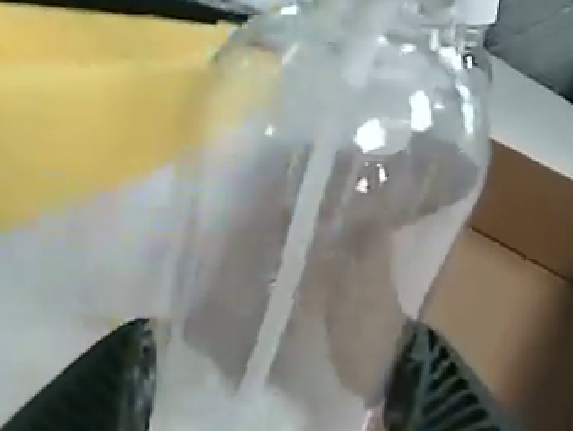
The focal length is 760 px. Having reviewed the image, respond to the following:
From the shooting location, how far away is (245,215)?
106 mm

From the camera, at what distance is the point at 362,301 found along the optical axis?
0.114 metres

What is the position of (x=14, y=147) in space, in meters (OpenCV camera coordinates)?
(-0.034, -0.008, 0.094)

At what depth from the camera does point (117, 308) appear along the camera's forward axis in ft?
1.054

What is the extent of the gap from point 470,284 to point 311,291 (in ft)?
0.962

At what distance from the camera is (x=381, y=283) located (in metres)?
0.113

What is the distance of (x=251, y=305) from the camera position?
0.114 metres

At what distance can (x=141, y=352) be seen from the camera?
0.121 m

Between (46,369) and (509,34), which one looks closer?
(46,369)

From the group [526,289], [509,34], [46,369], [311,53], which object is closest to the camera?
[311,53]

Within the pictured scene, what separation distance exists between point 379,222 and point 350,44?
2.4 centimetres

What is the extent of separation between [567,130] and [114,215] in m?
0.320

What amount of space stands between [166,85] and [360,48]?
0.030m

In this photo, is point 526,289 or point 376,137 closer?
point 376,137

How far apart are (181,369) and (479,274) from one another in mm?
296

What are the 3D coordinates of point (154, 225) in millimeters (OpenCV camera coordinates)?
(-63, 5, 364)

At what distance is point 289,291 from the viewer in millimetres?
111

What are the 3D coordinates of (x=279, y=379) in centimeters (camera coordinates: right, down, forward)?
(-0.1, 2.6, 12.1)

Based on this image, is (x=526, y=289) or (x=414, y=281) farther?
(x=526, y=289)

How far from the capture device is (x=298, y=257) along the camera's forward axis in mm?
108

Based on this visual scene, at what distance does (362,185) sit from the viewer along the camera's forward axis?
0.101m

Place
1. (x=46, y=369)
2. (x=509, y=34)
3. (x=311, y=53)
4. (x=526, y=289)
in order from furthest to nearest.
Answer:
(x=509, y=34) > (x=526, y=289) > (x=46, y=369) > (x=311, y=53)
